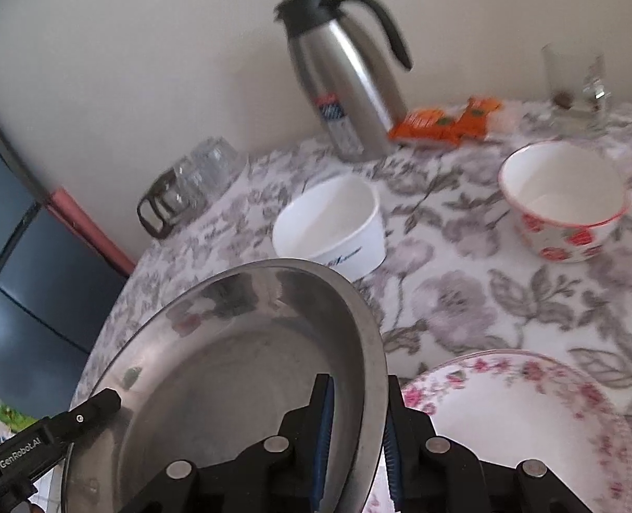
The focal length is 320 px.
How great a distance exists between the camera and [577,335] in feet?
0.555

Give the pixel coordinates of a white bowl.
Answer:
(326, 229)

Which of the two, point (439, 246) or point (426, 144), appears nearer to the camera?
point (439, 246)

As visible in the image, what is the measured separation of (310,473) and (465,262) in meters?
0.245

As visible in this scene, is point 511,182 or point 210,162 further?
point 210,162

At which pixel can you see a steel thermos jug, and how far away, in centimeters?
[346, 84], 37.9 centimeters

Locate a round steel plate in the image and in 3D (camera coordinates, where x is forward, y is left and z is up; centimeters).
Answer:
(242, 375), at (17.0, 4.3, -6.6)

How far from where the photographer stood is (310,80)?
396 mm

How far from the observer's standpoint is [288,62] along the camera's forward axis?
0.532 meters

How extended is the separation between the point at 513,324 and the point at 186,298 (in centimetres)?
24.1

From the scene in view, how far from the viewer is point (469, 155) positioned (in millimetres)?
352

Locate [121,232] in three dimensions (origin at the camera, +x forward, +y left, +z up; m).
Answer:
(1.312, 0.919, 0.142)

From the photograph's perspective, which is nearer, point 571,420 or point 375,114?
point 571,420

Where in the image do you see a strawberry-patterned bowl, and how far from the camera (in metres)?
[563, 193], 0.247 metres

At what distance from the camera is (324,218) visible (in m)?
0.363

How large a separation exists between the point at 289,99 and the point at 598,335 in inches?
24.86

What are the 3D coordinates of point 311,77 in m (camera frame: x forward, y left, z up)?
(0.391, 0.013, 0.247)

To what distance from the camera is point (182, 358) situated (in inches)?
8.16

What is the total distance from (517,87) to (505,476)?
0.564 metres

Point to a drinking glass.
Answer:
(573,78)

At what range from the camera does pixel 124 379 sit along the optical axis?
205 millimetres

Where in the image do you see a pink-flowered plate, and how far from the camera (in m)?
(518,427), 0.153 m

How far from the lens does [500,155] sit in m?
0.325
